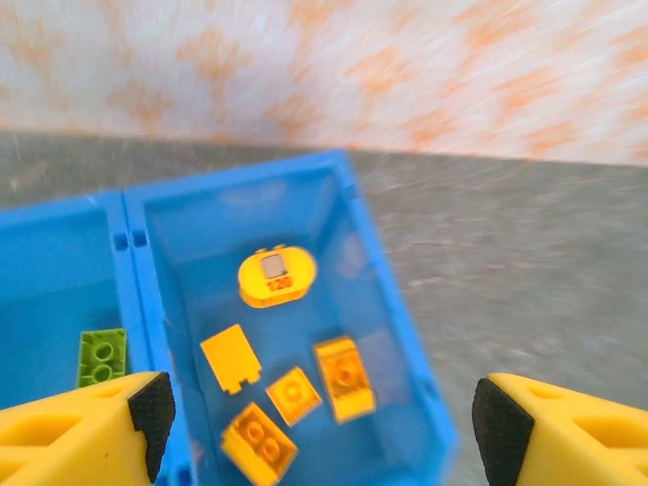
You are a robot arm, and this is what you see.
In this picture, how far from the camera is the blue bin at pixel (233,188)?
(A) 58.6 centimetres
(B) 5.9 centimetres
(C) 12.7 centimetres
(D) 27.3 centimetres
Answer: (D)
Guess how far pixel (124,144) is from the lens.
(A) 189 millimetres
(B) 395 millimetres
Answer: (B)
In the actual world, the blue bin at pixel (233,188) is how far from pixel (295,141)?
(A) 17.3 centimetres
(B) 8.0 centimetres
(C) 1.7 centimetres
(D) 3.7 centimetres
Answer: (A)
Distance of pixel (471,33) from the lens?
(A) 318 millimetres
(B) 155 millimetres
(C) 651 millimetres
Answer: (A)
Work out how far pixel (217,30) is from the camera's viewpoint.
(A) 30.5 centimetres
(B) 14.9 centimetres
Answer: (A)
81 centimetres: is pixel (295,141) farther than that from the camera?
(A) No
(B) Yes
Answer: (A)
